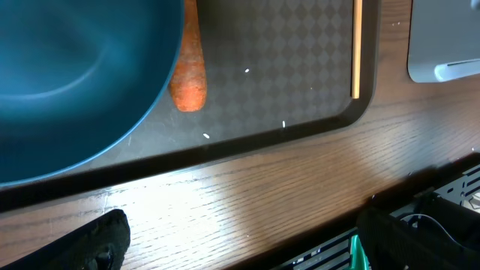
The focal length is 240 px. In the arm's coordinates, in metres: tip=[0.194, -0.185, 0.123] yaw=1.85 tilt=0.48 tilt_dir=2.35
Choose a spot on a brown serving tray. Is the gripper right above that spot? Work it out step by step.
Brown serving tray: at (280, 44)
Where the gripper would land: (177, 142)
Offset right in the picture ≈ 0.100 m
Offset up in the picture ≈ 0.086 m
Picture right, in the arm's axes = (cos(yaw), sin(yaw)) = (cos(1.85), sin(1.85)) = (-0.276, 0.961)
Picture up, in the arm's axes = (-sin(yaw), cos(yaw)) = (-0.961, -0.276)
Move = offset right × picture right + offset up × picture up = 0.100 × (-0.276, 0.961) + 0.086 × (-0.961, -0.276) = (-0.110, 0.072) m
Target = tip + move = (0.194, -0.185) + (-0.110, 0.072) = (0.084, -0.113) m
Distance to move = √((-0.110)² + 0.072²) = 0.131 m
Lined up (within 0.02 m)? 0.131 ≥ 0.02, so no
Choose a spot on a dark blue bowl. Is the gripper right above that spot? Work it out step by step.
Dark blue bowl: at (88, 49)
Where the gripper would land: (177, 142)
Offset right in the picture ≈ -0.059 m
Offset up in the picture ≈ 0.073 m
Picture right, in the arm's axes = (cos(yaw), sin(yaw)) = (cos(1.85), sin(1.85)) = (-0.276, 0.961)
Picture up, in the arm's axes = (-sin(yaw), cos(yaw)) = (-0.961, -0.276)
Move = offset right × picture right + offset up × picture up = -0.059 × (-0.276, 0.961) + 0.073 × (-0.961, -0.276) = (-0.054, -0.077) m
Target = tip + move = (0.194, -0.185) + (-0.054, -0.077) = (0.140, -0.262) m
Distance to move = √((-0.054)² + (-0.077)²) = 0.094 m
Lined up (within 0.02 m)? 0.094 ≥ 0.02, so no
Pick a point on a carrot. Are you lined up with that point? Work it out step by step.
Carrot: at (189, 79)
Where the gripper would land: (177, 142)
Offset right in the picture ≈ 0.005 m
Offset up in the picture ≈ 0.054 m
Picture right, in the arm's axes = (cos(yaw), sin(yaw)) = (cos(1.85), sin(1.85)) = (-0.276, 0.961)
Picture up, in the arm's axes = (-sin(yaw), cos(yaw)) = (-0.961, -0.276)
Move = offset right × picture right + offset up × picture up = 0.005 × (-0.276, 0.961) + 0.054 × (-0.961, -0.276) = (-0.053, -0.010) m
Target = tip + move = (0.194, -0.185) + (-0.053, -0.010) = (0.141, -0.195) m
Distance to move = √((-0.053)² + (-0.010)²) = 0.054 m
Lined up (within 0.02 m)? 0.054 ≥ 0.02, so no
